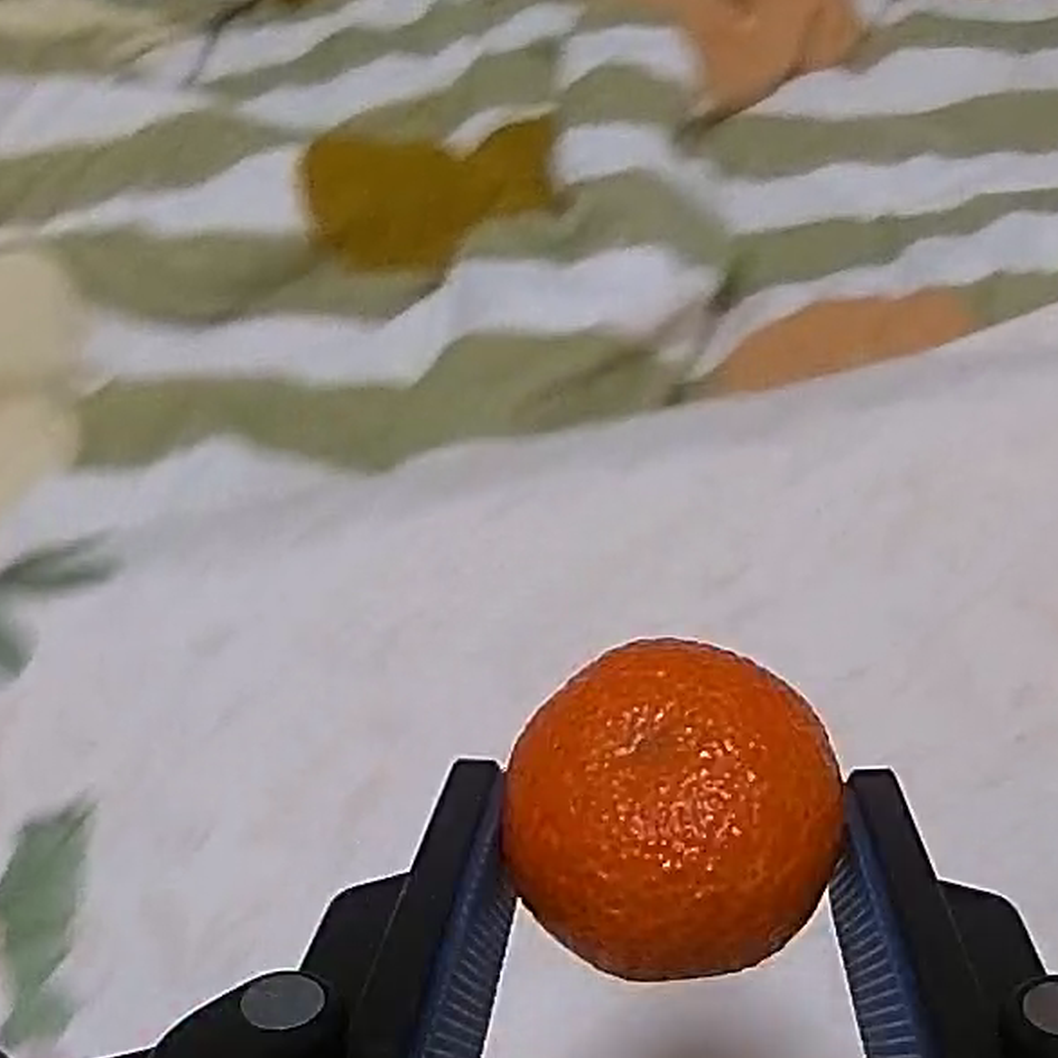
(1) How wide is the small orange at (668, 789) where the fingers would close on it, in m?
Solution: Around 0.033 meters across.
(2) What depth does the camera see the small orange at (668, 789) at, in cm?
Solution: Maybe 10.2 centimeters.
